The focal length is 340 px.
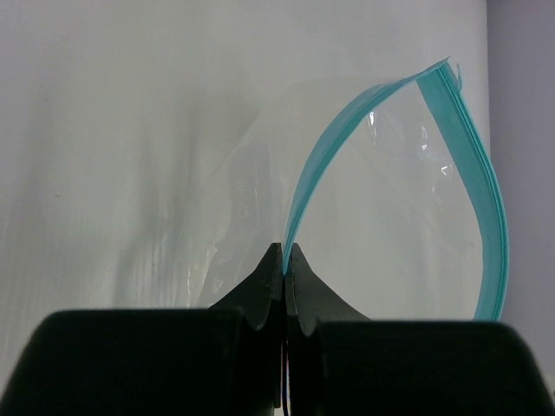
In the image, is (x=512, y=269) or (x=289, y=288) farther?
(x=512, y=269)

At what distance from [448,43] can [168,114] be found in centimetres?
51.6

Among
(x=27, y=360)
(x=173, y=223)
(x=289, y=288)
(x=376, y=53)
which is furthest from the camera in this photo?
(x=376, y=53)

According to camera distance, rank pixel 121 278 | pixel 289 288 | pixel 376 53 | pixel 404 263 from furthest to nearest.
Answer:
pixel 404 263, pixel 376 53, pixel 121 278, pixel 289 288

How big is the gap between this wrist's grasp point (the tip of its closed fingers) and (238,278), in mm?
119

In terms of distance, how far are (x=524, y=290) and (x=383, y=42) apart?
0.528m

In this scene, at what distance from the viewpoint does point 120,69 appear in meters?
0.205

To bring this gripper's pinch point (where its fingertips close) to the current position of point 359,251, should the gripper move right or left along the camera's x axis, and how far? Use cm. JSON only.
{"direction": "right", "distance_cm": 8.2}

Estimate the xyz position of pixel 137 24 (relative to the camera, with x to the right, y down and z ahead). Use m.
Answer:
(-0.092, -0.117, 0.213)

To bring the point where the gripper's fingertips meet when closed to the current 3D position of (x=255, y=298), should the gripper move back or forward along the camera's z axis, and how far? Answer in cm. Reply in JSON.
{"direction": "back", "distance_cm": 6.3}

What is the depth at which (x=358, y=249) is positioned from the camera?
36.2 centimetres

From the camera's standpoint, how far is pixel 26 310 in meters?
0.169

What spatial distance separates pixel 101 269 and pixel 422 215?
1.341ft

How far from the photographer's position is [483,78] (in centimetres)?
65.5

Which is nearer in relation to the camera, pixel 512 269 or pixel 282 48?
pixel 282 48

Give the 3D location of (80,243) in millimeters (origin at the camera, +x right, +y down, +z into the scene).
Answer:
(-112, 19, 186)

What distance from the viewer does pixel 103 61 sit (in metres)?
0.199

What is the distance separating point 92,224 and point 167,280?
5.7cm

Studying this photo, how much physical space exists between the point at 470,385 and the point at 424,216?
1.576ft

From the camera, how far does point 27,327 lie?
0.169 m

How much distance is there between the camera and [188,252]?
0.751ft

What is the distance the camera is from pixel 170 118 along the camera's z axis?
225mm

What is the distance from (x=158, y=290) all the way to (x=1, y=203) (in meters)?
0.095

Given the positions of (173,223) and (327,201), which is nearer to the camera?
(173,223)

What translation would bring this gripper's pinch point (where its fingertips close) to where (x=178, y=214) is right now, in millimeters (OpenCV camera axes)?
(-70, -15, 76)

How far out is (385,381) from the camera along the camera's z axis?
0.097ft

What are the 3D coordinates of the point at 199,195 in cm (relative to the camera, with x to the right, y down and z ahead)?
(-5.8, -0.9, 23.6)
